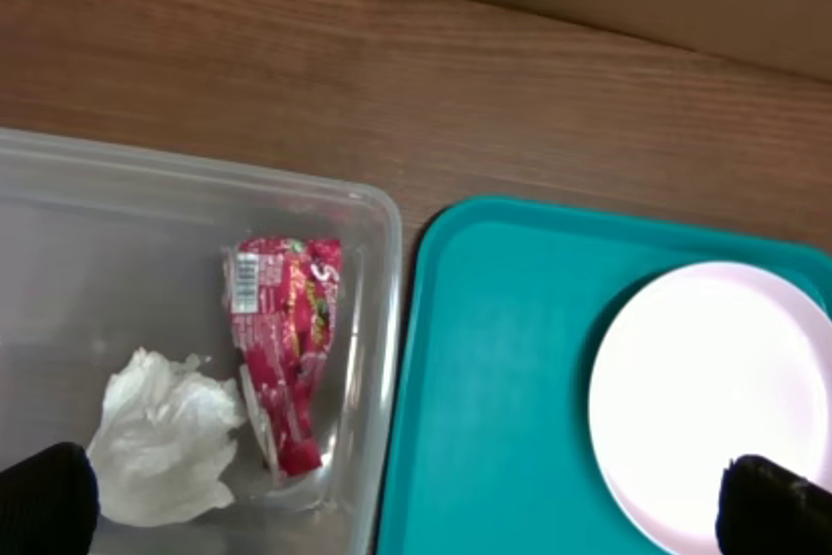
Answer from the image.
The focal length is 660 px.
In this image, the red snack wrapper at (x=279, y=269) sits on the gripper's left.
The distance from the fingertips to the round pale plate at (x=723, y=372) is 0.397 m.
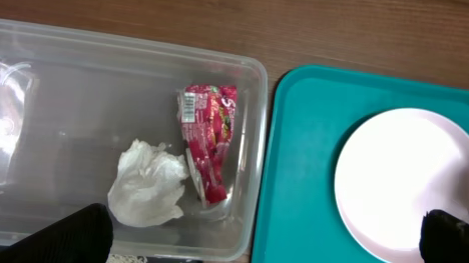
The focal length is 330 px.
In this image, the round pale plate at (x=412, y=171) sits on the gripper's right.
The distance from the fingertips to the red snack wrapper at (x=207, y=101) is 0.288 m.
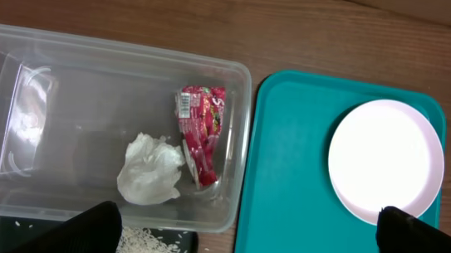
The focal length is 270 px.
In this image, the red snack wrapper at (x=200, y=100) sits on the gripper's left.
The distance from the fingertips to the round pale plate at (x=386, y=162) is 0.391 m.
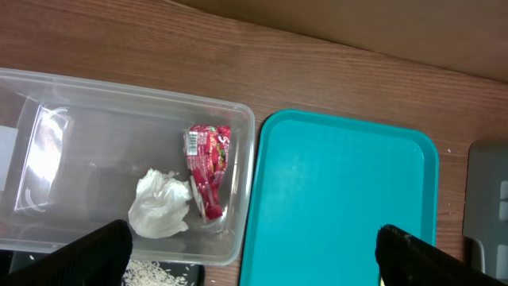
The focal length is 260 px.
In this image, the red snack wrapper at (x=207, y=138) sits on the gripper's left.
